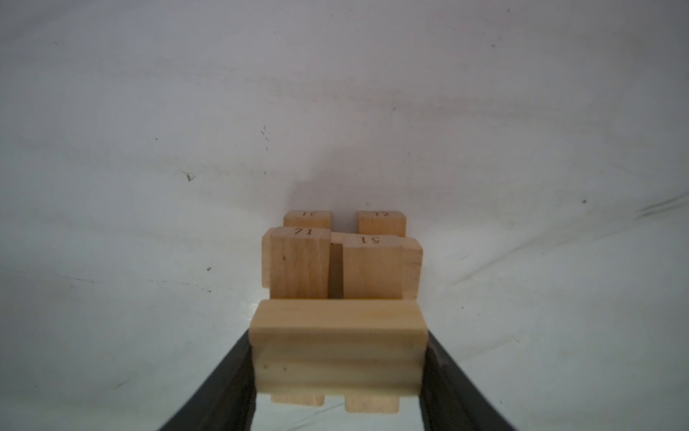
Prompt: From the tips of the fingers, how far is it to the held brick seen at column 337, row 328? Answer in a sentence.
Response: From the end effector fingertips to the held brick seen at column 337, row 328 it is 0.8 inches.

